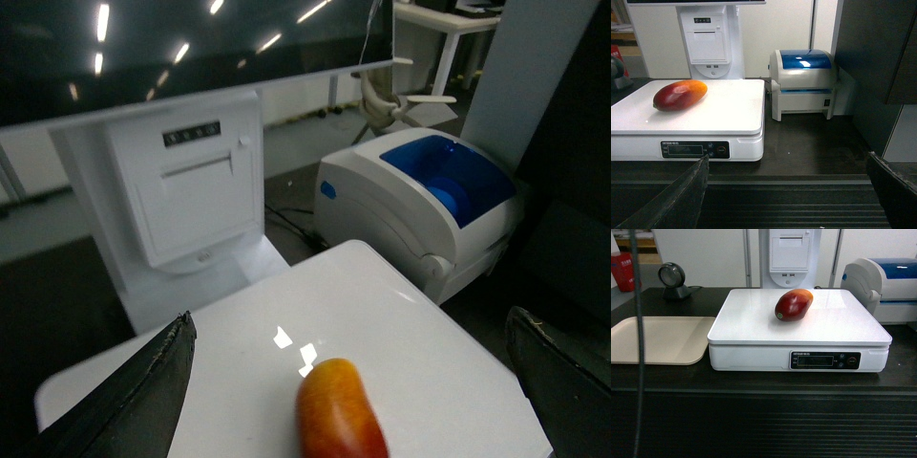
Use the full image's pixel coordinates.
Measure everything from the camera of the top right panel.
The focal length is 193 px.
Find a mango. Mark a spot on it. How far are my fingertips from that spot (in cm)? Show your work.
Where the fingertips would meet: at (784, 161), depth: about 10.1 cm
Mango: at (679, 94), depth: about 39.0 cm
Ahead = object depth - fingertip depth = 39.0 - 10.1 = 28.9 cm
Right of the fingertips: about -18.8 cm
Down from the fingertips: about -7.1 cm
Distance = sqrt(ahead^2 + right^2 + down^2) = sqrt(28.9^2 + (-18.8)^2 + (-7.1)^2) = 35.2 cm
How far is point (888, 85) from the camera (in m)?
0.272
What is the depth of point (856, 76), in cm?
39.2
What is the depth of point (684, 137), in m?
0.360
